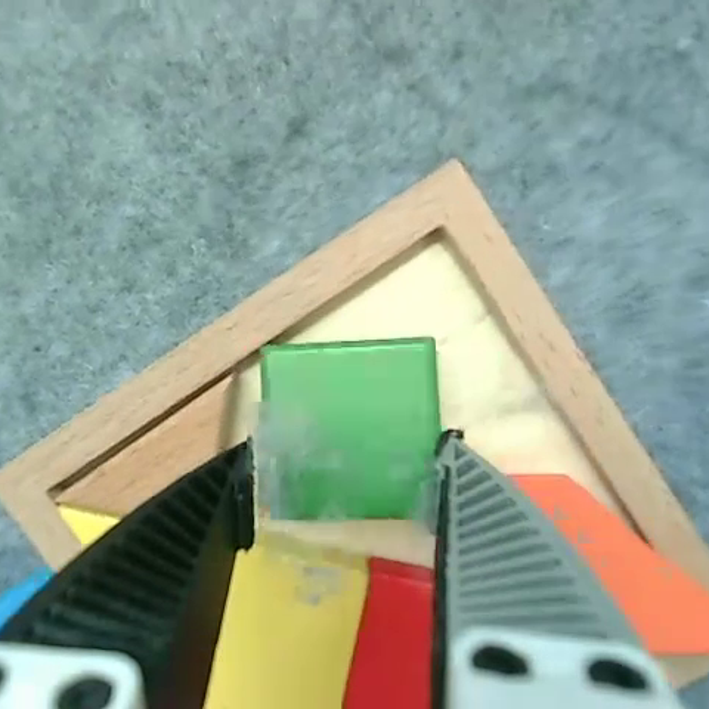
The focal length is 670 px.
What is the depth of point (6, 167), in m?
0.144
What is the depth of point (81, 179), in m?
0.143
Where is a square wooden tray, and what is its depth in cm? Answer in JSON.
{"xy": [516, 279], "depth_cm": 13.2}
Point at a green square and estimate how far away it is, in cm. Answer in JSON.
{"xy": [350, 429], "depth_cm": 12.3}
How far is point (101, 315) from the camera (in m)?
0.148
